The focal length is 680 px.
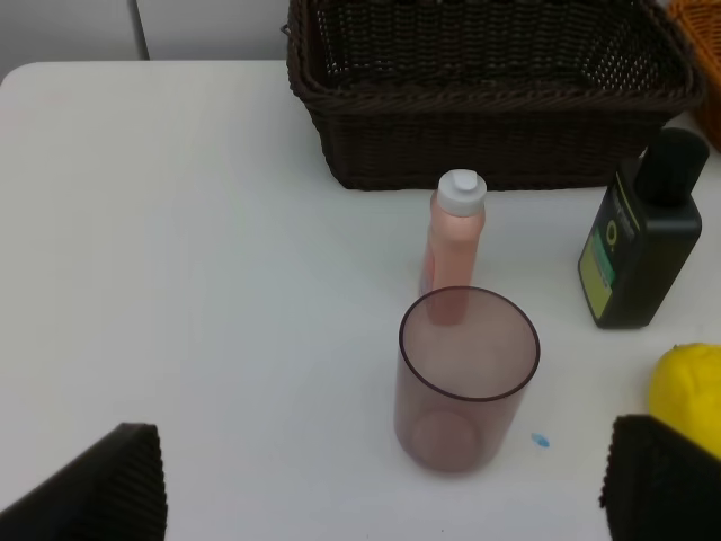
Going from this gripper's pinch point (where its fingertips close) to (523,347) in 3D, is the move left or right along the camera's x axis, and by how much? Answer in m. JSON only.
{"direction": "right", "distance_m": 0.077}

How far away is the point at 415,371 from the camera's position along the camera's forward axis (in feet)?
1.11

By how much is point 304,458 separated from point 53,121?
399 mm

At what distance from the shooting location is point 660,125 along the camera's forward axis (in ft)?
1.67

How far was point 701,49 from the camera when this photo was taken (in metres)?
0.58

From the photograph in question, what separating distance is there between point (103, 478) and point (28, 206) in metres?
0.51

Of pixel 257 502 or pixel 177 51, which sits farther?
pixel 177 51

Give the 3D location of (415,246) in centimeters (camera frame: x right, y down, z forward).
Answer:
(3.7, -2.2, 52.7)

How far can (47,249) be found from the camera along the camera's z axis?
0.51 metres

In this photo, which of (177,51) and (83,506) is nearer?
(83,506)

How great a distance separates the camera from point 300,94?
472 mm

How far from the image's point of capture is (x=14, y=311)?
0.47 m

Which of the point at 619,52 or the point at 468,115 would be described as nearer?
the point at 468,115

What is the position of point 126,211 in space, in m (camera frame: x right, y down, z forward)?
(-0.188, -0.050, 0.540)

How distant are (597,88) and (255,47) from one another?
0.35 m

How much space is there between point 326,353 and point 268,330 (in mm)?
43

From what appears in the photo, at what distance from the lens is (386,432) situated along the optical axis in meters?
0.42

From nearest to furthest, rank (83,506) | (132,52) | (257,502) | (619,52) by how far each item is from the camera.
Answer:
(83,506), (257,502), (619,52), (132,52)

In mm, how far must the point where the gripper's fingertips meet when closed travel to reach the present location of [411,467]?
297

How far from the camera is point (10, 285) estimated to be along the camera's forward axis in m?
0.49

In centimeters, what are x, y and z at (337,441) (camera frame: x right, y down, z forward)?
(-1.8, 10.1, 41.7)

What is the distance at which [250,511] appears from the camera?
1.273 feet

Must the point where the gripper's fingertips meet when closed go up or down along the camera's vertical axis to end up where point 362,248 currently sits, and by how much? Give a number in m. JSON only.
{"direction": "up", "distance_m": 0.050}

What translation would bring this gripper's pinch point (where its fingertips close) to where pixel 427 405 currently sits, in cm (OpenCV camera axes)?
(2.7, 3.6, 22.2)

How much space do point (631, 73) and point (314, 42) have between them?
0.27 meters

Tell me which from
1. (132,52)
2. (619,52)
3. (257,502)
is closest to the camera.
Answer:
(257,502)

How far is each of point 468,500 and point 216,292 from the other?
0.22 metres
